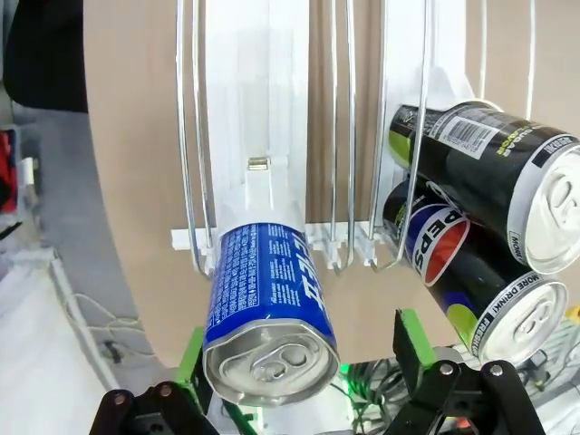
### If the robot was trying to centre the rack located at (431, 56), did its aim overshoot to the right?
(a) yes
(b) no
(b) no

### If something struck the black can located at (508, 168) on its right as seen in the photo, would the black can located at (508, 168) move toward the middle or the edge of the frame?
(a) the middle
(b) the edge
(a) the middle

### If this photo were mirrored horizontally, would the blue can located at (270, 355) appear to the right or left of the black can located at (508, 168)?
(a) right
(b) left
(a) right

